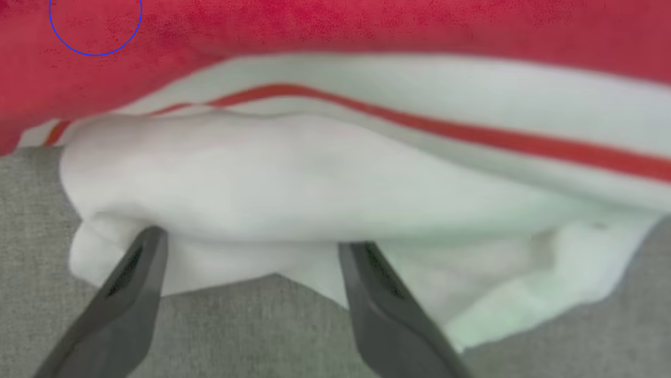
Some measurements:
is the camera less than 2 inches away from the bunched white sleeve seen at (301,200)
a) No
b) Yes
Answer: a)
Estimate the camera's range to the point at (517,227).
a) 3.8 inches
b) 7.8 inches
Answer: a)
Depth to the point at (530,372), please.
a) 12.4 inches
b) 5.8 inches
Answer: b)
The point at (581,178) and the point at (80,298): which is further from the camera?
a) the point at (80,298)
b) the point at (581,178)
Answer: a)
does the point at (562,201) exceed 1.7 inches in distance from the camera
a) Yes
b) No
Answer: a)
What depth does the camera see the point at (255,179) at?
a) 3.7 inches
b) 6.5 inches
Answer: a)
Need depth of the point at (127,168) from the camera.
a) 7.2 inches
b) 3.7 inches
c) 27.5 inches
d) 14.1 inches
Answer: b)
